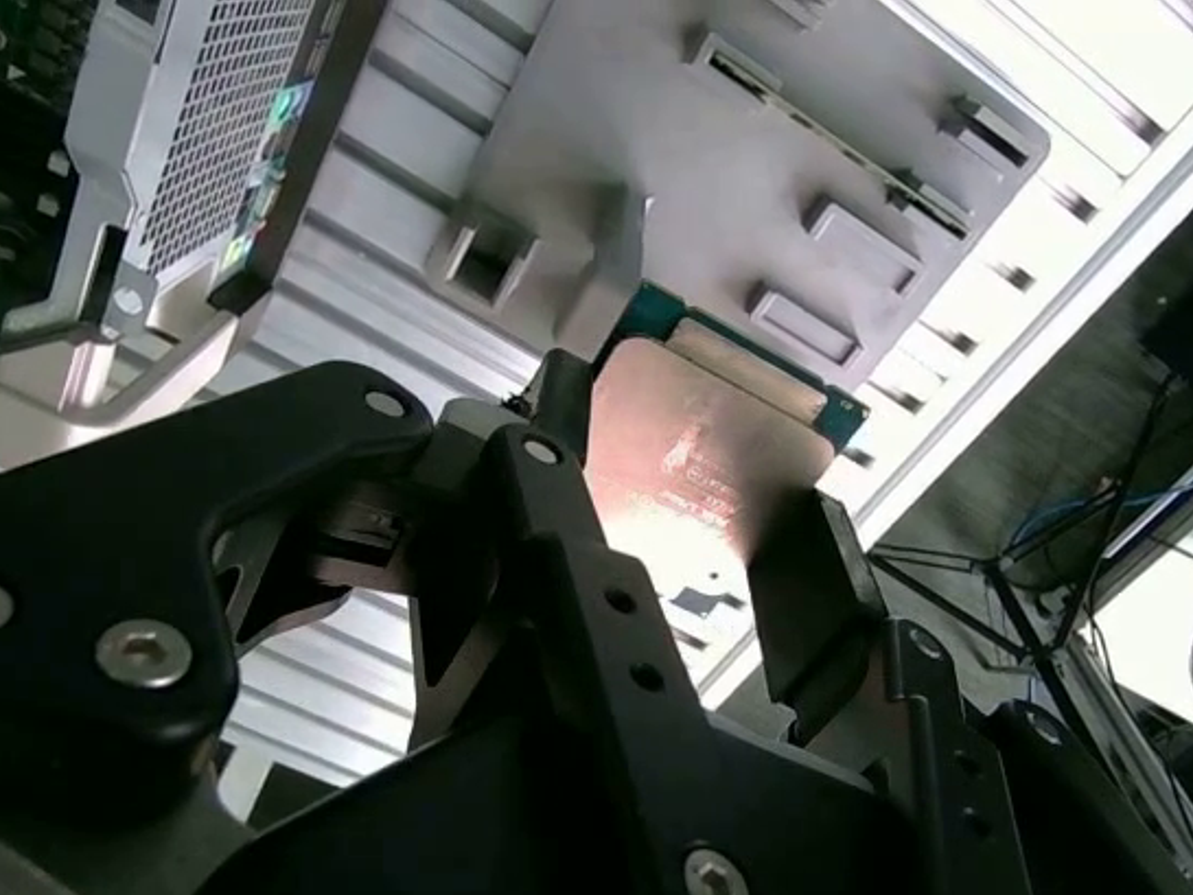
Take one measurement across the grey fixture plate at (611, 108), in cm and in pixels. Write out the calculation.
Actual span ≈ 23.6 cm
Edge pixels: (487, 143), (1002, 211)
Span in pixels = √((1002 − 487)² + (211 − 143)²) = 519 px
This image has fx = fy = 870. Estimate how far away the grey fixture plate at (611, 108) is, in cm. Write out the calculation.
Depth = focal length × actual span ÷ span in pixels = 870 × 23.6 ÷ 519 = 39.6 cm
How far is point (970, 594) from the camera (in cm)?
147.3
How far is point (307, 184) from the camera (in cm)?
38.5
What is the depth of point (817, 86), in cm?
36.9
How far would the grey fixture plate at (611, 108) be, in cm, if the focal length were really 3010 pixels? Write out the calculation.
Depth = focal length × actual span ÷ span in pixels = 3010 × 23.6 ÷ 519 = 136.9 cm
